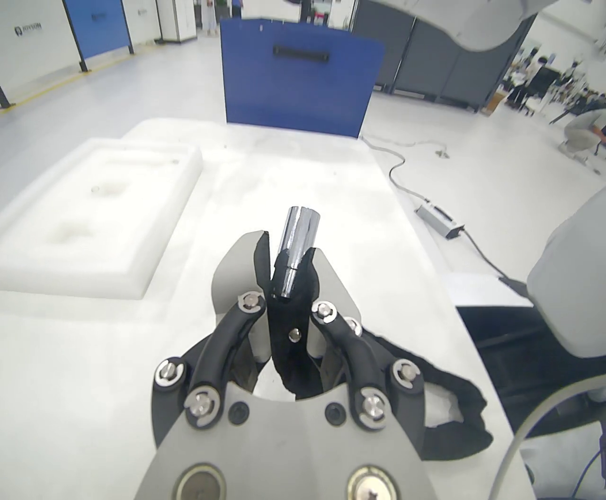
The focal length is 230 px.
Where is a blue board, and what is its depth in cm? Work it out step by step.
Position in the image: (304, 86)
Endpoints: (222, 67), (373, 85)
Size in pixels = √((373 − 222)² + (85 − 67)²) = 152 px
Physical size ≈ 40.3 cm
Depth = focal length × physical size / size in pixels = 230 × 40.3 / 152 = 61.0 cm
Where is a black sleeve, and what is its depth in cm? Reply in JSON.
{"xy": [454, 411], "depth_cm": 20.3}
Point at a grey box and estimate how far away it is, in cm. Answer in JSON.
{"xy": [434, 218], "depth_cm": 138.6}
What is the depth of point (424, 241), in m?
1.312
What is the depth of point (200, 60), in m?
3.797
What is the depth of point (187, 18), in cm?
463.5
